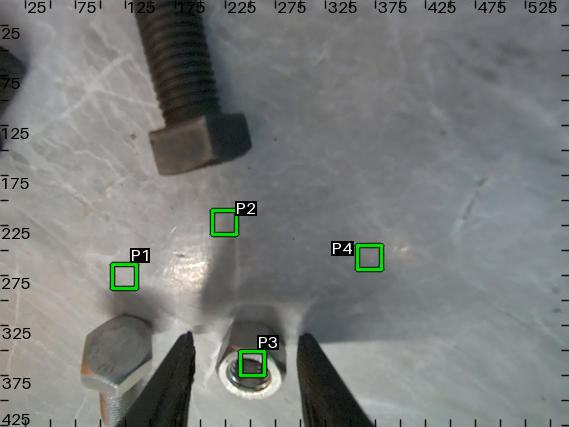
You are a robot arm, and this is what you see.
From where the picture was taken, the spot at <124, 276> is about 3.7 inches away.
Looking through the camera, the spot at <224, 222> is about 3.4 inches away.
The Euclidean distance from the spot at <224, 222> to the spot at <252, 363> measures 2.1 inches.
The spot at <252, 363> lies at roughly 3.9 inches from the camera.
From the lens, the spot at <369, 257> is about 3.6 inches away.
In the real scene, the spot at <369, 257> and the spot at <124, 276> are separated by 3.6 inches, point to point.
